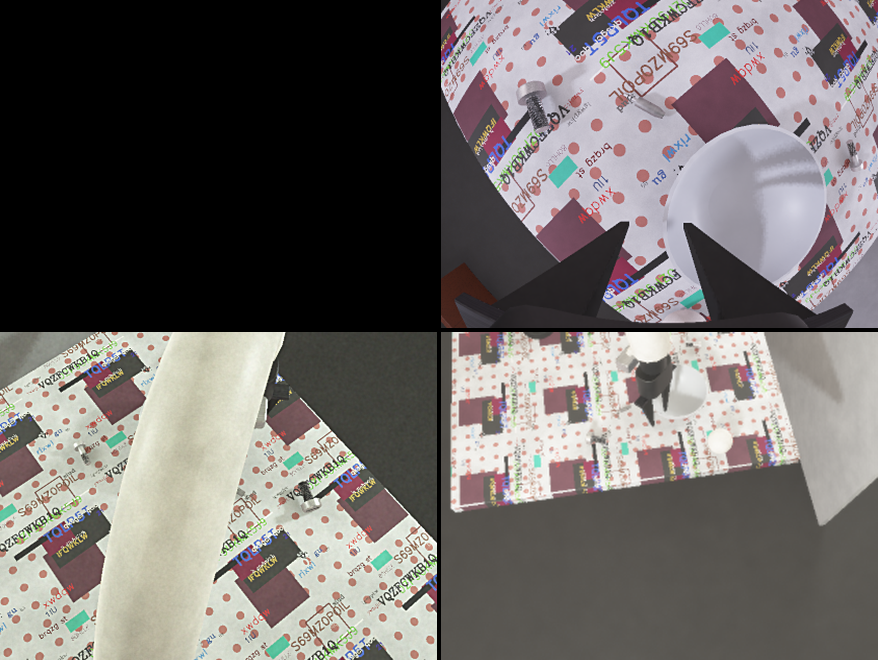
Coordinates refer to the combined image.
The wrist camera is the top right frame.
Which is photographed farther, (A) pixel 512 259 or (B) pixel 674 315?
(A) pixel 512 259

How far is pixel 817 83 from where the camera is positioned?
0.613 feet

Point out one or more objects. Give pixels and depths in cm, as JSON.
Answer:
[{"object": "bowl", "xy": [748, 201], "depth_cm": 19.8}, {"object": "bolt", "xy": [533, 103], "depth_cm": 17.0}, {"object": "plug", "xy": [646, 106], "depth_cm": 18.1}]

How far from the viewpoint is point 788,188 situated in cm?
18.4

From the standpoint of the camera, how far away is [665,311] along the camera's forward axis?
0.715 ft

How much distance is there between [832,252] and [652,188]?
0.267m

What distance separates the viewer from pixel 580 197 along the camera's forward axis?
20.1 cm

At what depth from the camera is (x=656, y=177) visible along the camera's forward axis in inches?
7.81

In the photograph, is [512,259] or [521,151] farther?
[512,259]

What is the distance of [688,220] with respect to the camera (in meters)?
0.188

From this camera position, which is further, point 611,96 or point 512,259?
point 512,259

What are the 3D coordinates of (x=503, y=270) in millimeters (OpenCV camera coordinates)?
(-899, 621, 898)

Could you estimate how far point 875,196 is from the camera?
204mm

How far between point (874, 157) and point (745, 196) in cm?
22.7

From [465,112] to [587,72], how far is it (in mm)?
178

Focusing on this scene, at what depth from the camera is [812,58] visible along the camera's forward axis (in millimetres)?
184

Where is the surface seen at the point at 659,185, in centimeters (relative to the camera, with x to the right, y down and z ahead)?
(0.0, 2.0, 19.9)

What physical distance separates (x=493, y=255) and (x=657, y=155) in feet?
4.203
